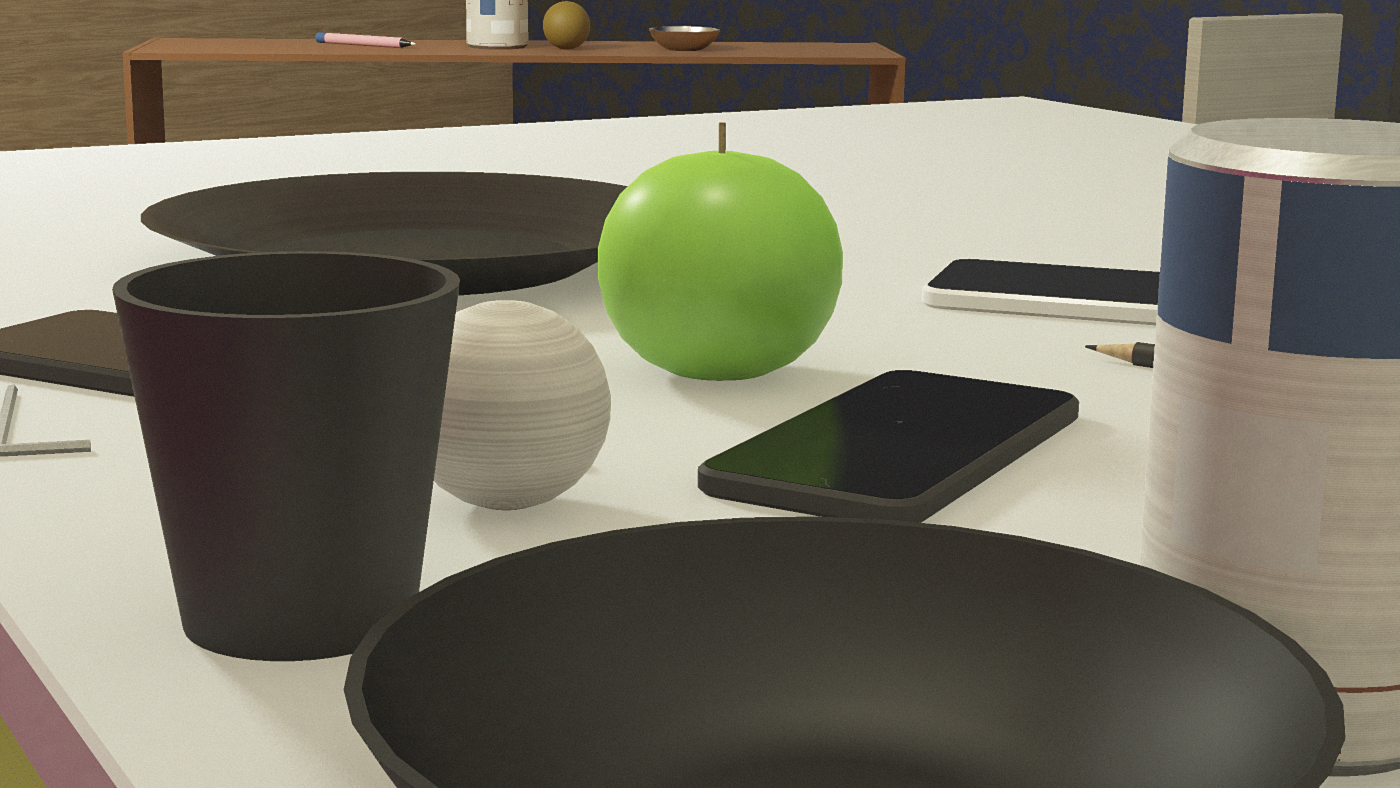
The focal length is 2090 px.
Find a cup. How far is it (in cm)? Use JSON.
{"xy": [290, 438], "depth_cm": 44.2}
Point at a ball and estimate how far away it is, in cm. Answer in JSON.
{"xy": [519, 406], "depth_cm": 54.0}
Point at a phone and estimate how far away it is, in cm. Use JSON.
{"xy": [889, 447], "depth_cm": 60.7}
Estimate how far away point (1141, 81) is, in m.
4.160
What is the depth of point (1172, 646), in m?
0.400
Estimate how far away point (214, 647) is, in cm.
46.5
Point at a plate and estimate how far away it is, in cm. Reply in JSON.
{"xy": [406, 221], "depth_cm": 98.3}
